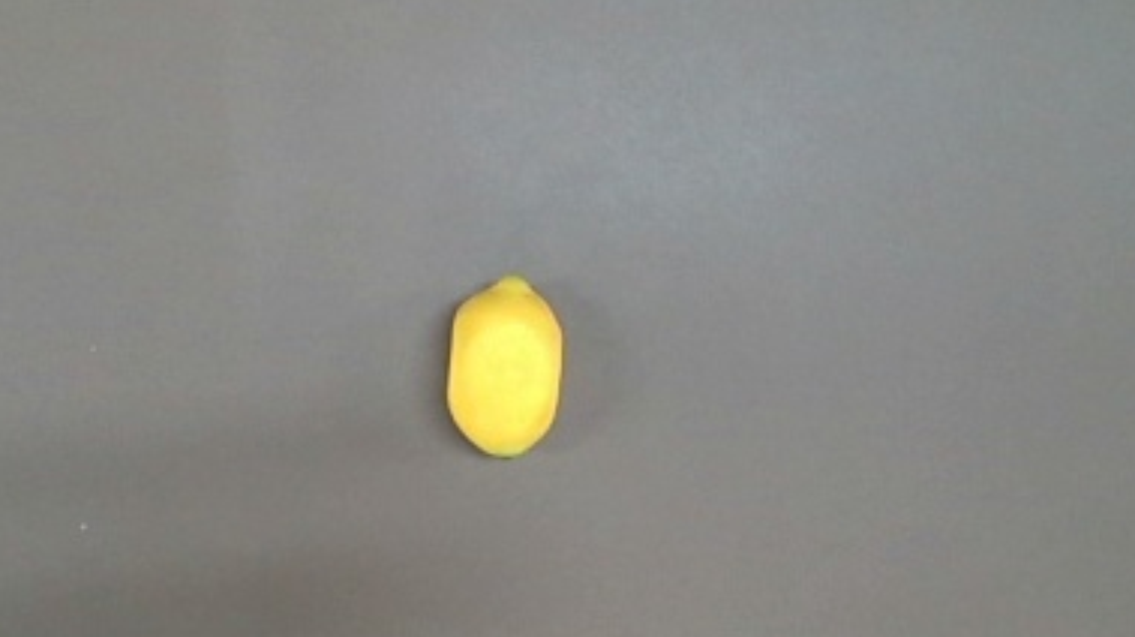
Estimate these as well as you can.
Edge to edge, the lemon @ (502,362) spans 2.2 inches.
Looking through the camera, the lemon @ (502,362) is about 22.4 inches away.
The actual length of the lemon @ (502,362) is close to 3.4 inches.
